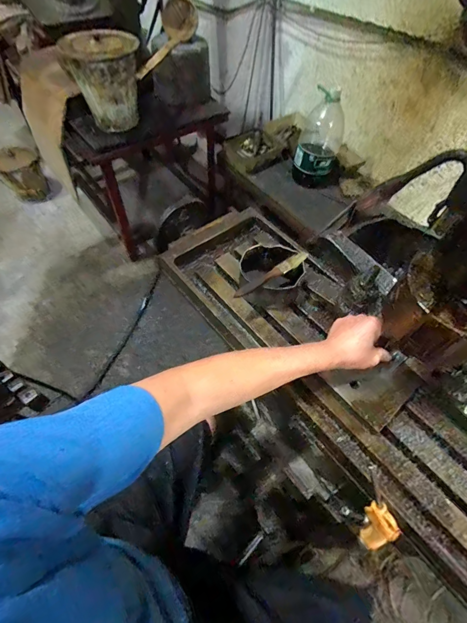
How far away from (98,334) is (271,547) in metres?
1.255

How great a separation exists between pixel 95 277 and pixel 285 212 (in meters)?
0.995

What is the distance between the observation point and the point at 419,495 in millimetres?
409

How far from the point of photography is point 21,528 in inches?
7.39

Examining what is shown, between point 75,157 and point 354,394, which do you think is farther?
point 75,157

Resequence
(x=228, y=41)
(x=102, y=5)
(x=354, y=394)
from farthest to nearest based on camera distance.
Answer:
(x=228, y=41) → (x=102, y=5) → (x=354, y=394)

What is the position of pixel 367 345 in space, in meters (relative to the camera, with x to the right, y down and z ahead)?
(0.182, 0.046, 0.431)

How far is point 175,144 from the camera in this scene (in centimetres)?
210.0

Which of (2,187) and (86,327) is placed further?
(2,187)

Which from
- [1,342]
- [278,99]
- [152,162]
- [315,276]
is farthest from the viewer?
[152,162]

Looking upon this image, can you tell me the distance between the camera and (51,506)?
20.7 centimetres

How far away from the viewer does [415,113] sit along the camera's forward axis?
138.9 cm

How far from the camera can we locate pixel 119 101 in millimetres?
1144

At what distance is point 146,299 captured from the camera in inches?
62.01

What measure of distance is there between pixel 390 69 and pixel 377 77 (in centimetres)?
6.2

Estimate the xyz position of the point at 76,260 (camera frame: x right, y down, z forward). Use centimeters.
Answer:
(-83.1, -27.2, 168.6)

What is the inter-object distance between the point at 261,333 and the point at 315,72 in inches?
64.78

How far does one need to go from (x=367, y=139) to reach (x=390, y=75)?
26.9cm

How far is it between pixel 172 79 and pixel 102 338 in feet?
3.740

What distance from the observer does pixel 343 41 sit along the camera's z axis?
1.432m

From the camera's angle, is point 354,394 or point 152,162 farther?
point 152,162

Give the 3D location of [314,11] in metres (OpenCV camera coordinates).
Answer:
(0.361, -1.343, 1.424)

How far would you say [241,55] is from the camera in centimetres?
170.1
